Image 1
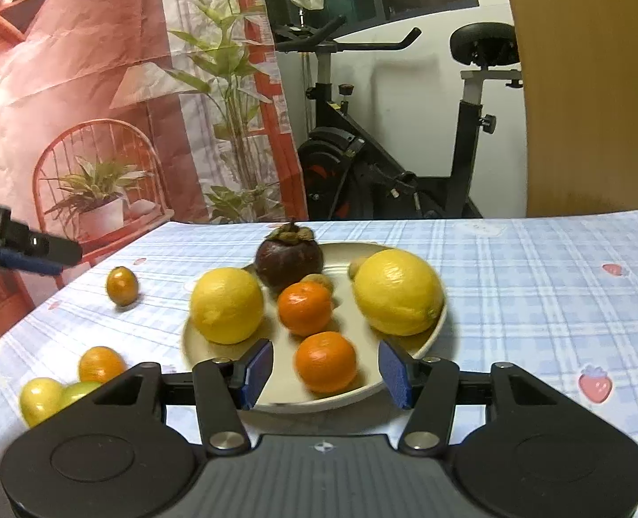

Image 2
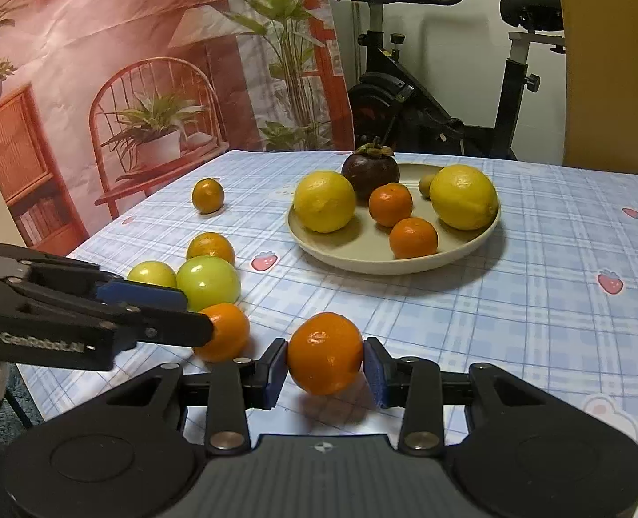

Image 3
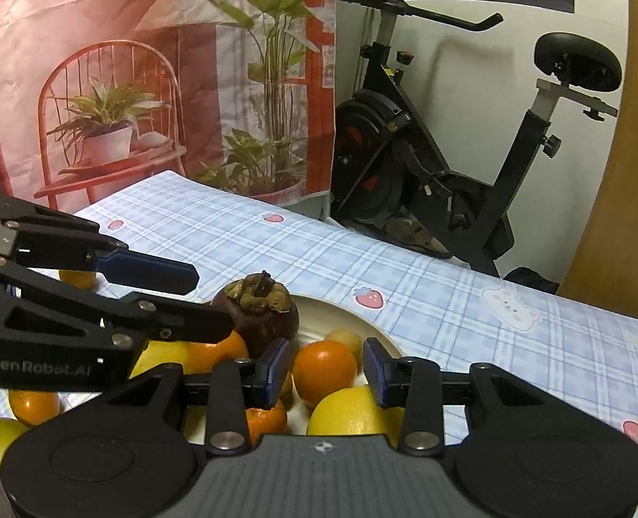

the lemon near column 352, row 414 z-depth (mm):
135
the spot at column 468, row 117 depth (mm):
1008
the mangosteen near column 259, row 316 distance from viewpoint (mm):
193
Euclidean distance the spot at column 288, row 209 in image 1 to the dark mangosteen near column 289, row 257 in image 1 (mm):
965
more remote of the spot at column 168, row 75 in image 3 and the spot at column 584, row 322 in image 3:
spot at column 168, row 75 in image 3
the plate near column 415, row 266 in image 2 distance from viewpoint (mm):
219
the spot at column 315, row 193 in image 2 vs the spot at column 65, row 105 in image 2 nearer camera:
spot at column 315, row 193 in image 2
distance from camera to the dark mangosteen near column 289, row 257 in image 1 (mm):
267
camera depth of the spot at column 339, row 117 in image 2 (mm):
1167
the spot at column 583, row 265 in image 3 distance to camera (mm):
350
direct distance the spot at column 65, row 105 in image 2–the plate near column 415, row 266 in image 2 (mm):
977
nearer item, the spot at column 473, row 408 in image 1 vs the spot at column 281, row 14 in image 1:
spot at column 473, row 408 in image 1
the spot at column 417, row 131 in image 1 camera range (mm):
1190
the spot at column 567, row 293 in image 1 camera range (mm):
212
